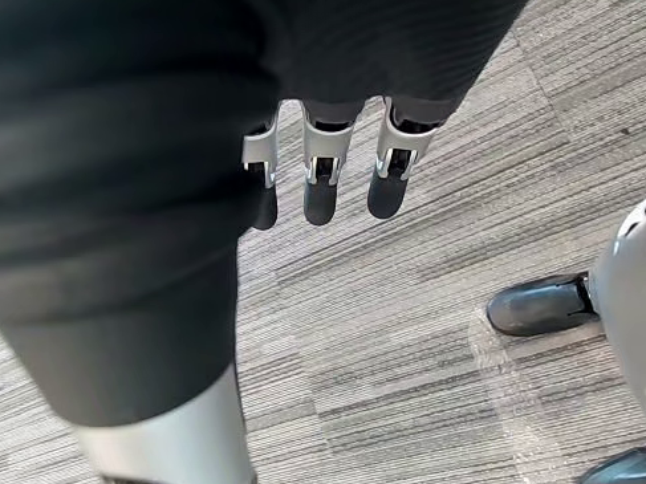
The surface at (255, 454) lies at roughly 67 centimetres from the camera.
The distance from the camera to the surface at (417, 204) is 63 centimetres.
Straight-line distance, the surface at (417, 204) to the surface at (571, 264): 21 centimetres.
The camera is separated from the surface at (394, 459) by 59 centimetres.
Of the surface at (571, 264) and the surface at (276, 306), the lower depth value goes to the surface at (571, 264).
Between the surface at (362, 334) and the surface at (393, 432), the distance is 15 centimetres.
